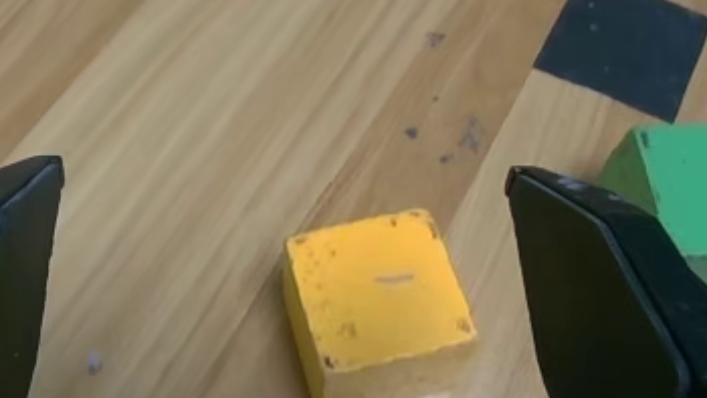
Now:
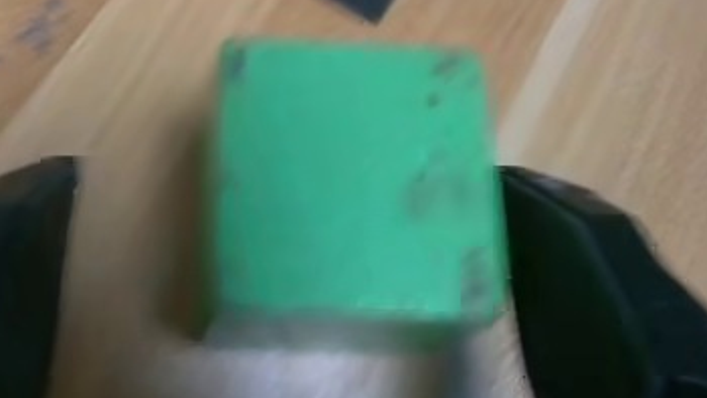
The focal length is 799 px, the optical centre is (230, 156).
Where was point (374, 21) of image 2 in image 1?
[671, 120]
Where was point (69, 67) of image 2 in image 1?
[494, 158]
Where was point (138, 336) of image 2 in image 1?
hidden
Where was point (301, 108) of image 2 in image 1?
[685, 156]
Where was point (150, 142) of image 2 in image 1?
hidden
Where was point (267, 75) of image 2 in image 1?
[662, 141]
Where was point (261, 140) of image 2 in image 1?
[668, 173]
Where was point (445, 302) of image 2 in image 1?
out of view
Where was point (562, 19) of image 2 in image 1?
out of view
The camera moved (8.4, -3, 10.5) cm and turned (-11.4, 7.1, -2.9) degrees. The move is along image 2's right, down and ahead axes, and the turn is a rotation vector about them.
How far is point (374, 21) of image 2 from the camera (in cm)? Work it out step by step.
Same point in image 1: (671, 120)
Lens distortion: small
With the camera's turn undone = (671, 120) rotated by (11.4, -7.1, 2.9) degrees = (564, -17)
Disparity in x = 564 - 374 = 190 px
Pixels from centre = 564 - 230 = 334 px
Depth = (focal length × move right - pixels from centre × move ahead) / disparity = (799 × 8.4 - 334 × 10.5) / 190 = (6711.6 - 3507) / 190 = 3204.6 / 190 = 16.9 cm
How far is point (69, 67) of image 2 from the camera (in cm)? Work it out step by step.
Same point in image 1: (494, 158)
Lens distortion: small
With the camera's turn undone = (494, 158) rotated by (11.4, -7.1, 2.9) degrees = (395, 10)
Disparity in x = 395 - 69 = 326 px
Pixels from centre = 395 - 230 = 165 px
Depth = (focal length × move right - pixels from centre × move ahead) / disparity = (799 × 8.4 - 165 × 10.5) / 326 = (6711.6 - 1732.5) / 326 = 4979.1 / 326 = 15.3 cm
